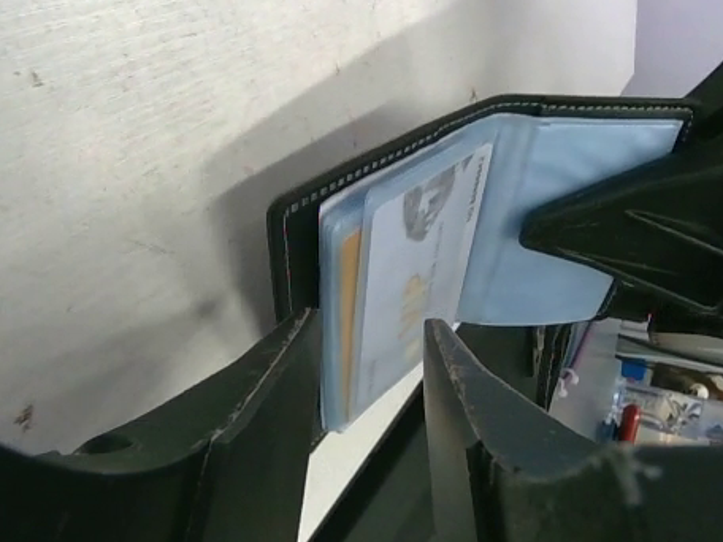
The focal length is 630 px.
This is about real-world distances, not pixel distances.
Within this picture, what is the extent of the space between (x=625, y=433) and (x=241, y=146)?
72.2 centimetres

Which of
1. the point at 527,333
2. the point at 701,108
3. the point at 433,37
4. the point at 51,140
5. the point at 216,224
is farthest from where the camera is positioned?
the point at 527,333

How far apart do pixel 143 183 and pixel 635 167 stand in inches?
6.16

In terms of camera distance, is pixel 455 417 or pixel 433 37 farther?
pixel 433 37

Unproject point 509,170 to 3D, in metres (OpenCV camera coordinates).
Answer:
(0.048, -0.033, 0.200)

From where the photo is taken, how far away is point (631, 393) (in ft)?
2.735

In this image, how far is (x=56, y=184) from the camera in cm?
12.4

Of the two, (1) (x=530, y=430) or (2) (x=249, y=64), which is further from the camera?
(2) (x=249, y=64)

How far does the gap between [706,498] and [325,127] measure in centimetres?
17.6

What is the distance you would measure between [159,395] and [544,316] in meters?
0.155

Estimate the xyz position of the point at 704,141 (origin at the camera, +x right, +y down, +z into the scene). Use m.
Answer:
(0.118, -0.044, 0.206)

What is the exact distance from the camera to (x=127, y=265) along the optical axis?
141mm

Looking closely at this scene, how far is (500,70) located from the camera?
312mm

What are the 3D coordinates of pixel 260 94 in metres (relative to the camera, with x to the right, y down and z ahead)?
(-0.027, -0.048, 0.169)

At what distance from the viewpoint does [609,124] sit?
0.194 meters

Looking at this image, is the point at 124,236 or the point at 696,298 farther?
the point at 696,298

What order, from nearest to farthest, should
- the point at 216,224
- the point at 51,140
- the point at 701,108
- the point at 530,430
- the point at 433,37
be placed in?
the point at 530,430 < the point at 51,140 < the point at 216,224 < the point at 701,108 < the point at 433,37

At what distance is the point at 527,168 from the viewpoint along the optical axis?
0.201m

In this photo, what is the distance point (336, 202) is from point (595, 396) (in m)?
0.616

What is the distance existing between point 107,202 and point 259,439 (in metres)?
0.070

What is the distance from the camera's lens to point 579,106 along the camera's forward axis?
0.191 m

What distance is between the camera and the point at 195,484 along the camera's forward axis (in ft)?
0.212

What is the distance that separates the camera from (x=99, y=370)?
13.9 centimetres
